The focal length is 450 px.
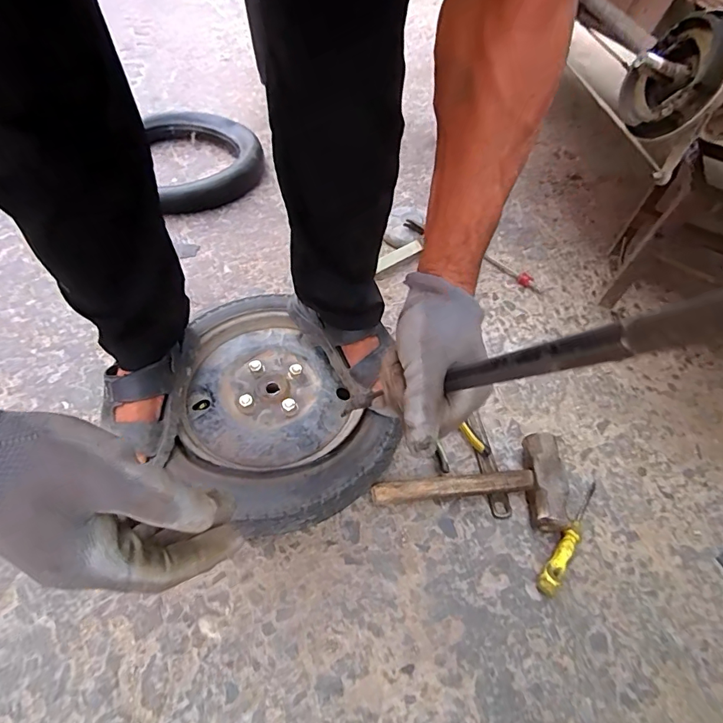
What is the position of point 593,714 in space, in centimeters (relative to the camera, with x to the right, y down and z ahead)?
(28.5, 43.4, 55.0)

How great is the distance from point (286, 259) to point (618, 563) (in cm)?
84.4

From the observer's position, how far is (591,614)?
2.018 ft

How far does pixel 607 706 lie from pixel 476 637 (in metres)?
0.171

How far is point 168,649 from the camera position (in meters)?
0.565

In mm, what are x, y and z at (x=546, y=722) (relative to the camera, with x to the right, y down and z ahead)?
(223, 436, 541)

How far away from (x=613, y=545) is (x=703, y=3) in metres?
0.776

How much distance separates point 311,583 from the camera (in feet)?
2.023

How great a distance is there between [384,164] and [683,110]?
0.383m

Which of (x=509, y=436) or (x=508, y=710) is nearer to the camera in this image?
(x=508, y=710)

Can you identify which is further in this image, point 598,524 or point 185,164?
point 185,164

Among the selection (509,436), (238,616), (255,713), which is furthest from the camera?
(509,436)

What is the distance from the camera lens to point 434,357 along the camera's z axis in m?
0.296

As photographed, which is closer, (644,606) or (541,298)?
(644,606)

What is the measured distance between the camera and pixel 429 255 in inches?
13.07

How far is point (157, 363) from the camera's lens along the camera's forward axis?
656mm

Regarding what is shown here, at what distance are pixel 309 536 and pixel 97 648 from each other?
28.8 centimetres

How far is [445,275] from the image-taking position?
31.9 centimetres

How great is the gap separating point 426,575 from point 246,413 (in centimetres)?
36.3

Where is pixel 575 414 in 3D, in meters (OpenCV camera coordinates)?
(0.390, 0.097, 0.815)

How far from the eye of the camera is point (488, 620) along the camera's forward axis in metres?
0.600

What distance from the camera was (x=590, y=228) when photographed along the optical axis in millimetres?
1186

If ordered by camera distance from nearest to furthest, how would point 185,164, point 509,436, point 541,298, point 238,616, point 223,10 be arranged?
point 238,616
point 509,436
point 541,298
point 185,164
point 223,10
